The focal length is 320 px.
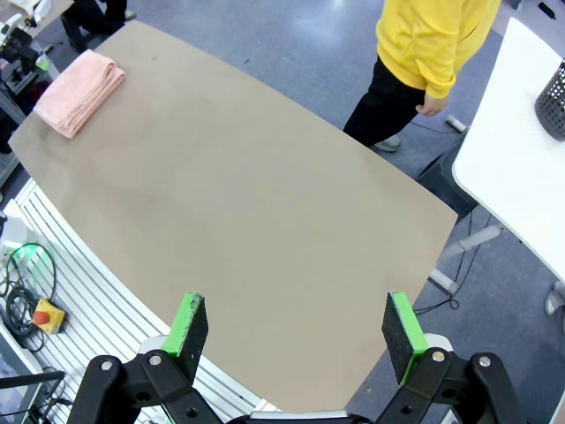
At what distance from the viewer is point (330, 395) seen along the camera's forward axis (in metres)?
0.577

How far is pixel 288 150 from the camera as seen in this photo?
0.735 metres

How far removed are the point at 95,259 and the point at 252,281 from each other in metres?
0.473

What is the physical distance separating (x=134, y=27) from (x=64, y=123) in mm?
433

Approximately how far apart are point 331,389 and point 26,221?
1.011 meters

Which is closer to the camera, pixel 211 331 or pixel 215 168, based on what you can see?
pixel 211 331

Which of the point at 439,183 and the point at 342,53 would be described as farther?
the point at 342,53

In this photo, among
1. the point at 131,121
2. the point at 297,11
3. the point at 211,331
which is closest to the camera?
the point at 211,331

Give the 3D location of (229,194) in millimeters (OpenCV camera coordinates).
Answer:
(-121, -51, 696)

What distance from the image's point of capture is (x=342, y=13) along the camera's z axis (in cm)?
212.7

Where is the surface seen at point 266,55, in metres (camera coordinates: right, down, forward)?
(-0.118, -1.084, 1.940)

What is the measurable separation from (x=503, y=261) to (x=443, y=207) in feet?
4.315

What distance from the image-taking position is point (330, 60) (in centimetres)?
195.2

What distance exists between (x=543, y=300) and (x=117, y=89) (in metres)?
2.463

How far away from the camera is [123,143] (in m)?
0.725

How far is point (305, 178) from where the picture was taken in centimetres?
71.4

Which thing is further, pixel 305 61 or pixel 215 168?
pixel 305 61

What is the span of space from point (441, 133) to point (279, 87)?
42.79 inches

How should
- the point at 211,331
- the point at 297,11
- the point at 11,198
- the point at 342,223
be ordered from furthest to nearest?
the point at 297,11, the point at 11,198, the point at 342,223, the point at 211,331

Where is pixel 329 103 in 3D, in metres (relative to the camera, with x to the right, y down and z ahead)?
(0.277, -0.689, 1.837)

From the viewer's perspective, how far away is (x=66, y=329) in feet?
2.324

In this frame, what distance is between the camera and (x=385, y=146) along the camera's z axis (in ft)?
5.854

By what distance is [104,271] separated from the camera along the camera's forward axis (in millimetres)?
764
